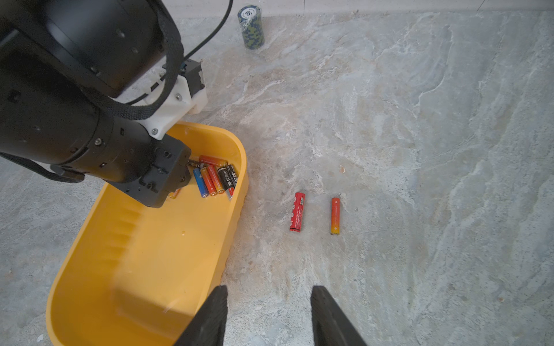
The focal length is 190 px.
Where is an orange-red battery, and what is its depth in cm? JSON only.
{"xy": [205, 173], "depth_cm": 28.7}
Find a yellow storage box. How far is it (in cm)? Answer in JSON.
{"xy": [143, 267], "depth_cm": 26.4}
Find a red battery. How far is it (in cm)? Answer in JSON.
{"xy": [299, 197], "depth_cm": 25.5}
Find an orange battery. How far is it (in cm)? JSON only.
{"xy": [335, 202], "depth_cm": 25.0}
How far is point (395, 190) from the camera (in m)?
0.253
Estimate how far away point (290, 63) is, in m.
0.351
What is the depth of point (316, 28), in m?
0.372
